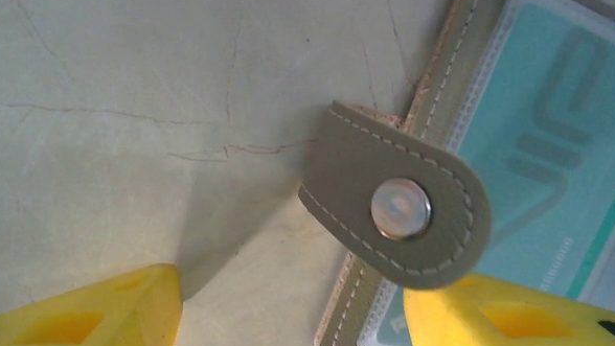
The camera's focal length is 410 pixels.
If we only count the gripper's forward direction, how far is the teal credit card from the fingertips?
2.3 centimeters.
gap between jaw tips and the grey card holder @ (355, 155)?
3.8 centimeters.
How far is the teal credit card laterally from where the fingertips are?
Right by 6.2 centimeters.
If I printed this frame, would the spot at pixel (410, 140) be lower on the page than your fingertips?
No.
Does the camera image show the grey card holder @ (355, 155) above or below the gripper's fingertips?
Above.
